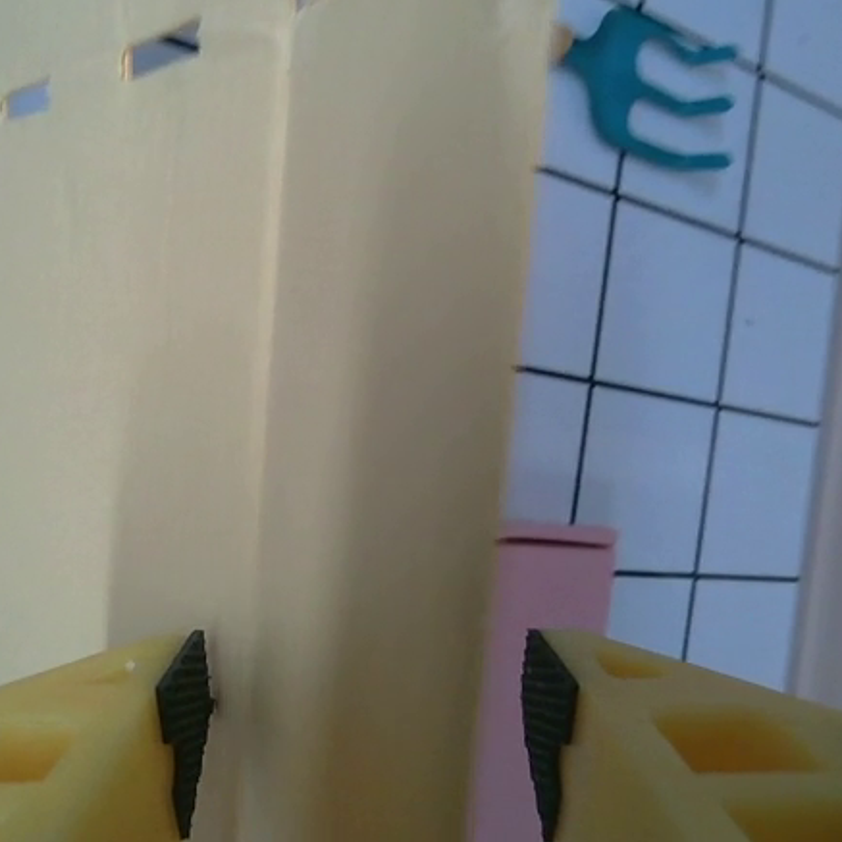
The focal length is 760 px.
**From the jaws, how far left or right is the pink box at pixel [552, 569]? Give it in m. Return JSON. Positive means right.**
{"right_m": 0.087}

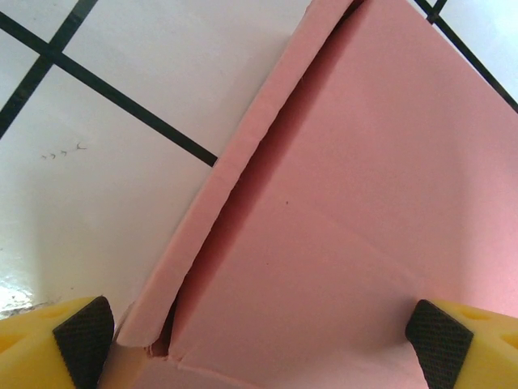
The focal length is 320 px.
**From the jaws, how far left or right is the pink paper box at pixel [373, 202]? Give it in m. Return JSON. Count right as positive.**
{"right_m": 0.034}

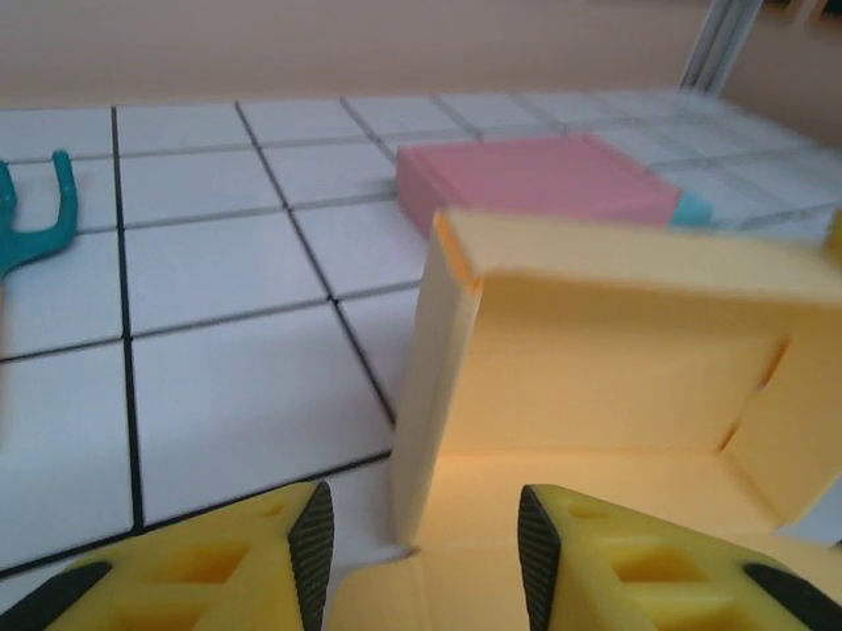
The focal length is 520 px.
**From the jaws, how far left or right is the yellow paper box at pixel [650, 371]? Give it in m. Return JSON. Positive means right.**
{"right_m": 0.085}

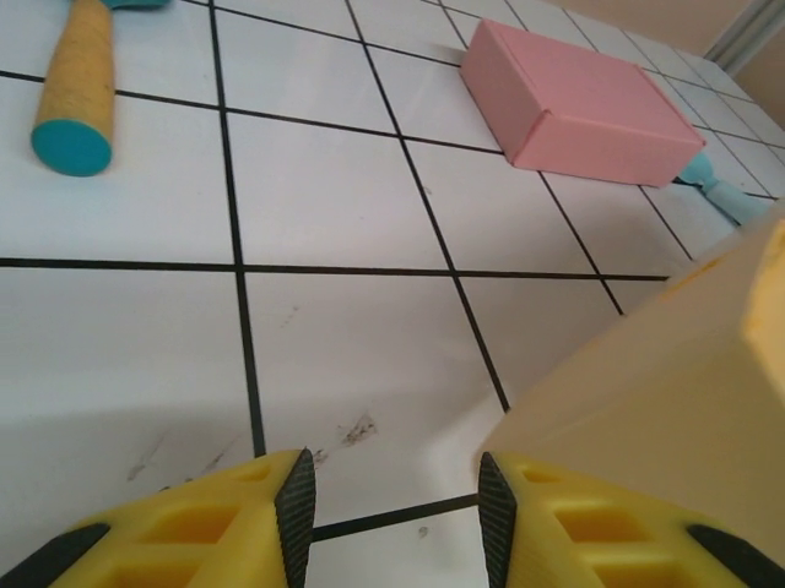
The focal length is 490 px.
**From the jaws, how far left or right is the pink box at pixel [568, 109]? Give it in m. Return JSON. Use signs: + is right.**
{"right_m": 0.106}

